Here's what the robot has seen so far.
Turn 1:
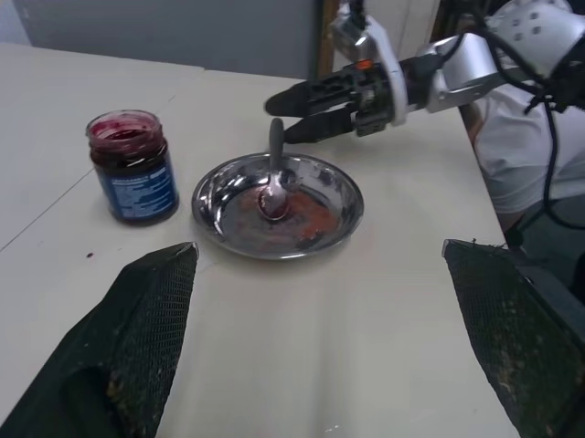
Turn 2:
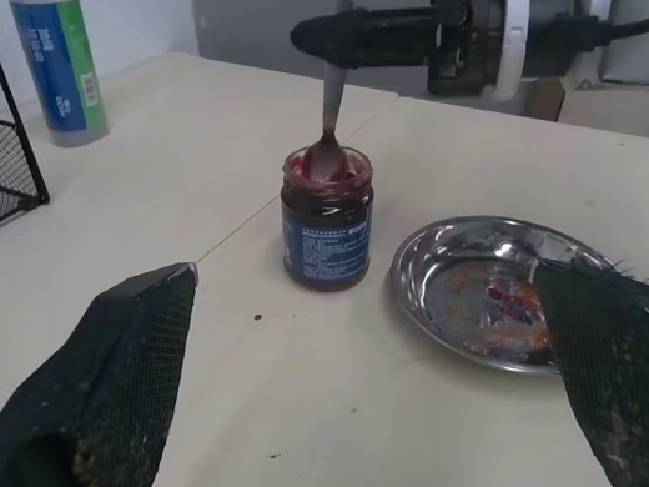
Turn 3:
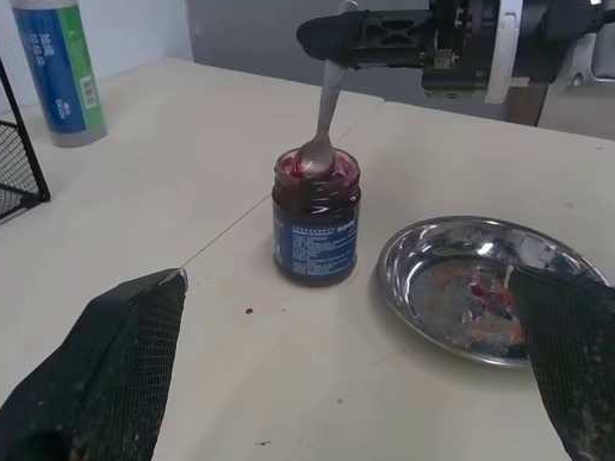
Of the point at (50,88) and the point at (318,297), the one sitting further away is the point at (50,88).
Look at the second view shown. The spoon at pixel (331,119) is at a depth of two hundred eighty-eight millimetres.
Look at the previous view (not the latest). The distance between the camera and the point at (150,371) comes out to seventy-six millimetres.
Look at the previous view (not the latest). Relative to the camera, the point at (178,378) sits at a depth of ninety millimetres.
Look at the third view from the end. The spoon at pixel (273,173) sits three hundred twenty-nine millimetres from the camera.
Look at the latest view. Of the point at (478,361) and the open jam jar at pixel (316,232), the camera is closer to the point at (478,361).
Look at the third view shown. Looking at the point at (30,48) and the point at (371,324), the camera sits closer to the point at (371,324).
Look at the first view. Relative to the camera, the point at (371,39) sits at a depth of three hundred twelve millimetres.
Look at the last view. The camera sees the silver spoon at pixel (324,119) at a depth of two hundred eighty-eight millimetres.
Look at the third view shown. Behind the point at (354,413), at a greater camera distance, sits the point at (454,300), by sixty-four millimetres.
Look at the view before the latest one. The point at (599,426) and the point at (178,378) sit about seventy-two millimetres from each other.
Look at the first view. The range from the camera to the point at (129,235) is two hundred ninety millimetres.
